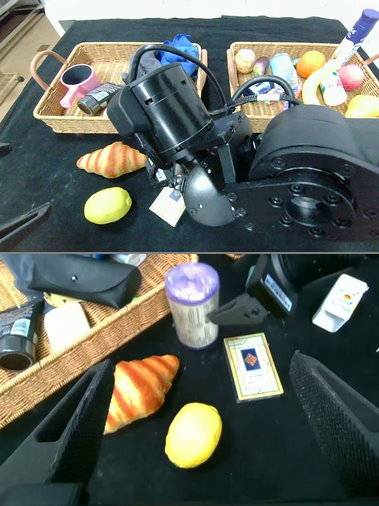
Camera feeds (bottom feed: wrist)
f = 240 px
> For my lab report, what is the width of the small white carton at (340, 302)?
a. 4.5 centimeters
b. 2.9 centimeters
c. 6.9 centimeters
a. 4.5 centimeters
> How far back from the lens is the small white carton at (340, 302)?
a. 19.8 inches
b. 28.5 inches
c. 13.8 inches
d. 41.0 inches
c. 13.8 inches
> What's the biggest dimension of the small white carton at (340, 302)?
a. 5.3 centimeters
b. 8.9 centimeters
b. 8.9 centimeters
